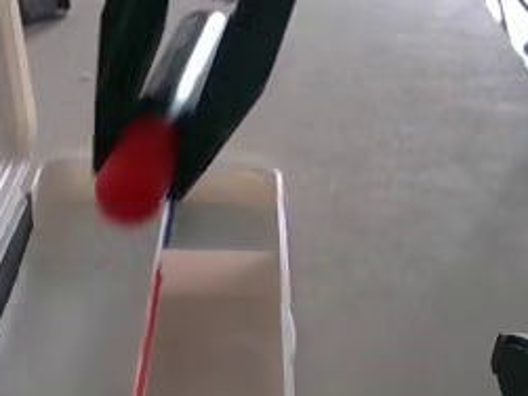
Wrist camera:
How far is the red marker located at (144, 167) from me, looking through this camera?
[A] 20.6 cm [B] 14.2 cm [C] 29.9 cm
[A]
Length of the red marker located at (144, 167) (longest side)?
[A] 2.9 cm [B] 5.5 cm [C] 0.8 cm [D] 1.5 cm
[A]
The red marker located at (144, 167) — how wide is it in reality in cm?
1.7 cm
